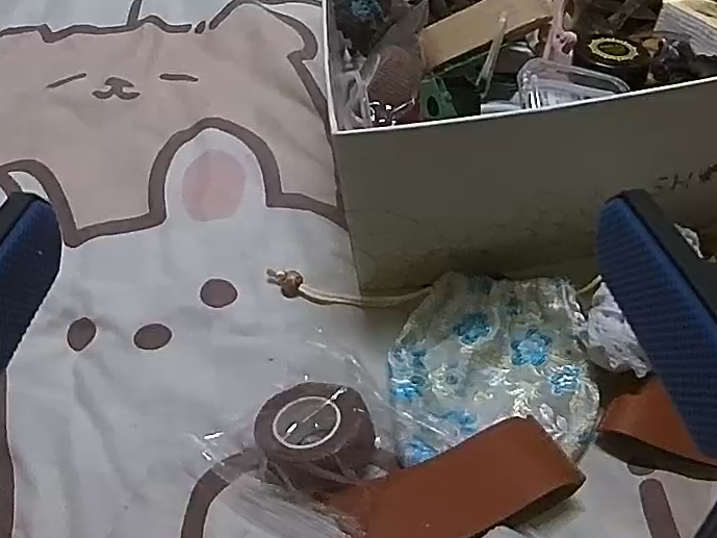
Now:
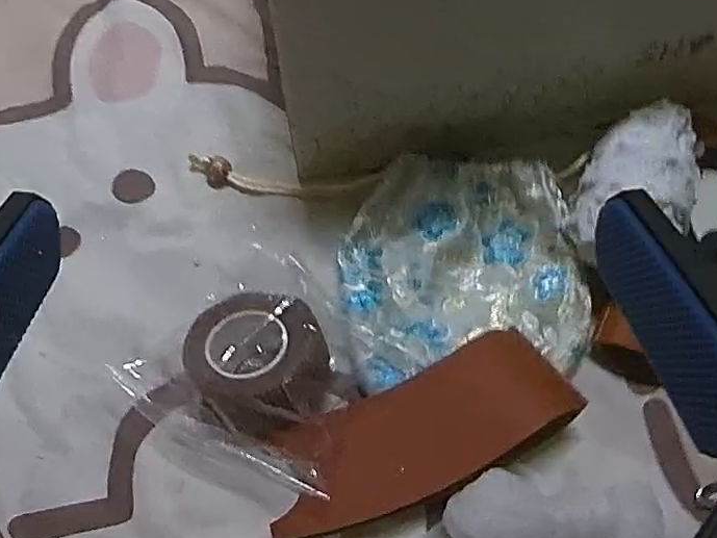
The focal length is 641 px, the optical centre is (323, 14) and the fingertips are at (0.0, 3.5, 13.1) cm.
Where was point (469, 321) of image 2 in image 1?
[495, 410]
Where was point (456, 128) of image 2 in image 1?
[491, 251]
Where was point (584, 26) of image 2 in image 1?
[600, 167]
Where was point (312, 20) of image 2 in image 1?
[372, 167]
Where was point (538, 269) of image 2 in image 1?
[556, 368]
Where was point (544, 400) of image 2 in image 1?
[549, 472]
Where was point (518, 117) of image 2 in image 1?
[544, 241]
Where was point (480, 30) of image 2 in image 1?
[510, 174]
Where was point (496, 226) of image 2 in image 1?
[523, 333]
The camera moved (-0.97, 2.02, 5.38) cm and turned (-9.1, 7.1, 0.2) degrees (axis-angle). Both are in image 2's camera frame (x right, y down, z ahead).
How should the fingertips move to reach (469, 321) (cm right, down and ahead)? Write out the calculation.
Match in image 1: (495, 410)
Lens distortion: too large to triangulate
Depth by eye ≈ 21.6 cm
Right of the camera ≈ 5.5 cm
Down from the camera ≈ 11.5 cm
From the fingertips = (right, down, depth) - fingertips = (5.5, 11.5, 21.6) - (0.0, 3.5, 13.1) = (5.5, 8.0, 8.5) cm
Between the fingers? no
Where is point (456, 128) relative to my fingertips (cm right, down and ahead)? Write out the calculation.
Match in image 1: (491, 251)
Lens distortion: too large to triangulate
Depth by eye ≈ 26.5 cm
Right of the camera = (x - centre x) * depth / focal length = (456 - 323) * 26.5 / 641 = 5.5 cm
Down from the camera = (y - centre y) * depth / focal length = (128 - 14) * 26.5 / 641 = 4.7 cm
From the fingertips = (right, down, depth) - fingertips = (5.5, 4.7, 26.5) - (0.0, 3.5, 13.1) = (5.5, 1.2, 13.4) cm
Between the fingers? no
